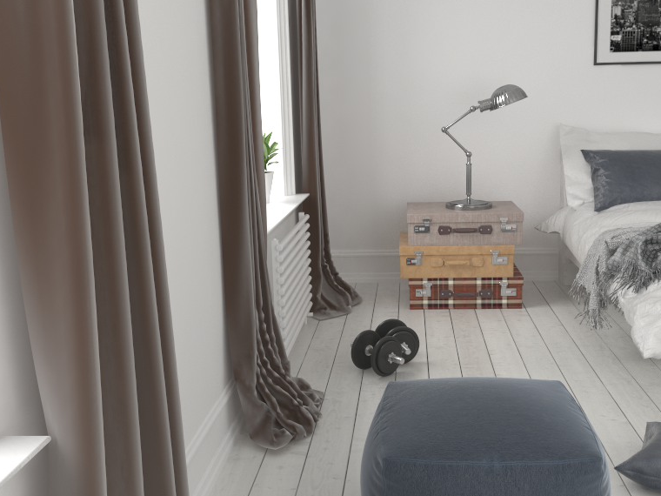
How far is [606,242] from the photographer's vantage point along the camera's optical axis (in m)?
3.36

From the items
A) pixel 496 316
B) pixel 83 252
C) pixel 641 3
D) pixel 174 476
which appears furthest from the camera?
pixel 641 3

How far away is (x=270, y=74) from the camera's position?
13.4ft

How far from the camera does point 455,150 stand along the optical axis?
4.89 m

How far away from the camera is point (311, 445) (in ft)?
8.83

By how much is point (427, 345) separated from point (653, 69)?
240 centimetres

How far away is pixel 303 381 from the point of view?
309 centimetres

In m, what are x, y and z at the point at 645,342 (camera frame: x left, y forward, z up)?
(-1.08, 2.59, -0.32)

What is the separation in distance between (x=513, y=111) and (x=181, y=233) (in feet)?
10.3

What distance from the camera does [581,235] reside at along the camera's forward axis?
4.05 m

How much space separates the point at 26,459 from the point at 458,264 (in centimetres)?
335

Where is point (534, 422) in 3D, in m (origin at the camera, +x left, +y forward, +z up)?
(-0.49, 1.84, -0.42)

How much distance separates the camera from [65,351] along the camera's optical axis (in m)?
1.18

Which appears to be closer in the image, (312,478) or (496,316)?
(312,478)

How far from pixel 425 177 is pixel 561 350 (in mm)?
1714

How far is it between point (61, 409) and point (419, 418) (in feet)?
3.17

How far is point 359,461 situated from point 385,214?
8.65 feet

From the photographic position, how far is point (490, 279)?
14.1 ft

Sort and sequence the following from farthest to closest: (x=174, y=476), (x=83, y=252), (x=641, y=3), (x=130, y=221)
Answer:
(x=641, y=3) → (x=174, y=476) → (x=130, y=221) → (x=83, y=252)

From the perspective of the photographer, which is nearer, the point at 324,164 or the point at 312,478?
the point at 312,478

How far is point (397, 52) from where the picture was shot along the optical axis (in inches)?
190

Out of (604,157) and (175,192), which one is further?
(604,157)

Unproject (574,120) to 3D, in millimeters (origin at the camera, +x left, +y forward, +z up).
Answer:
(-1537, 4781, 803)
